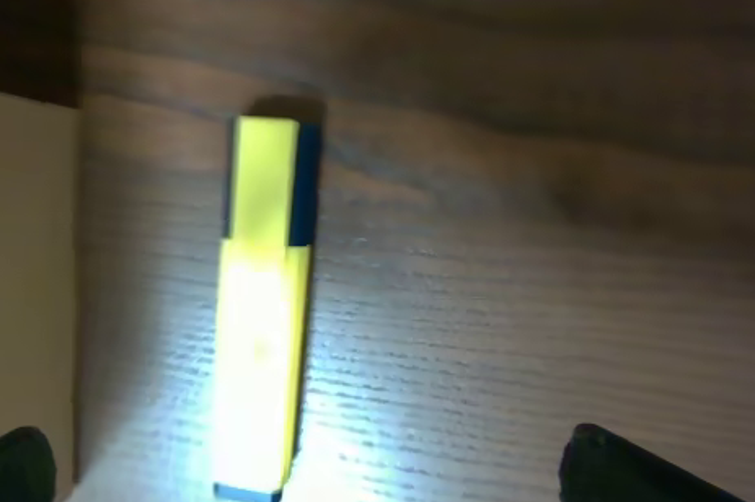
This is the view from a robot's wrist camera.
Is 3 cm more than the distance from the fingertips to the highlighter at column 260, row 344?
no
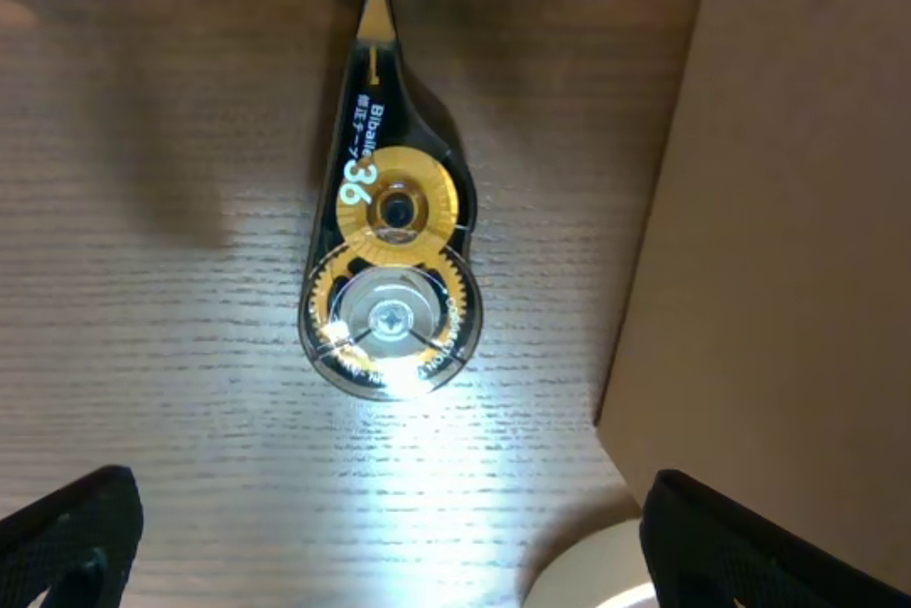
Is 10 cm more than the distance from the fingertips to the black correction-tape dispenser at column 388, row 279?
yes
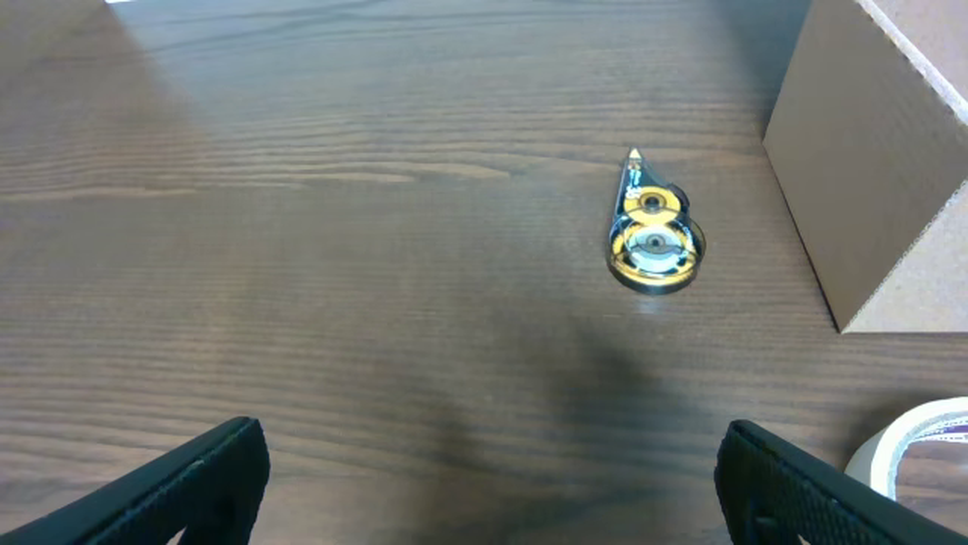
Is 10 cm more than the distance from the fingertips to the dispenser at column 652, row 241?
no
